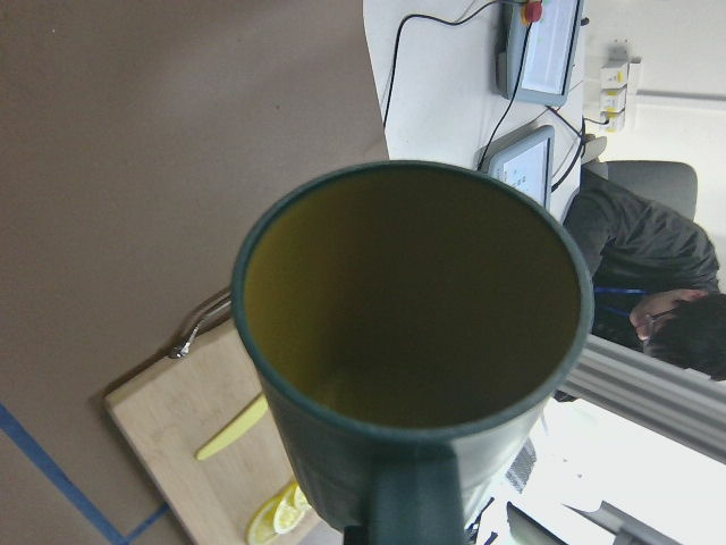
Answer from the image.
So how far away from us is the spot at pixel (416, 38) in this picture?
684 mm
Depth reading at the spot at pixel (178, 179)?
387 mm
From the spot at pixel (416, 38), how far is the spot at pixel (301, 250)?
628 mm
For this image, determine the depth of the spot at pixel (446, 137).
784 mm
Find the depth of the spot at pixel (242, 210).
435 mm
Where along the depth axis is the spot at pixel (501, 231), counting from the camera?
132 mm
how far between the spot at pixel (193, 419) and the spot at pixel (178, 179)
195 mm
